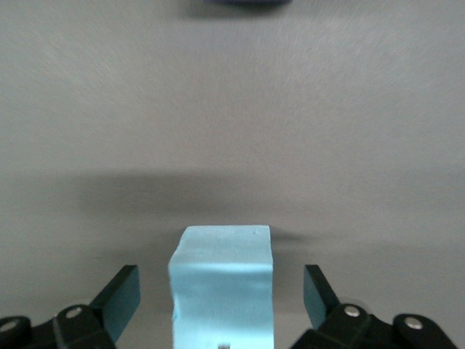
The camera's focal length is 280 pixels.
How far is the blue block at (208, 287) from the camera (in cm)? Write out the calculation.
Physical size ≈ 5.4 cm
Edges: (171, 288), (272, 286)
Size in the image = √((272 − 171)² + (288 − 286)²) = 101 px
Distance from the camera = focal length × physical size ÷ size in the image = 280 × 5.4 ÷ 101 = 15.0 cm
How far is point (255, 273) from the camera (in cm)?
14.8
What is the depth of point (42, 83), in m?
0.200
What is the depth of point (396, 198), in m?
0.210
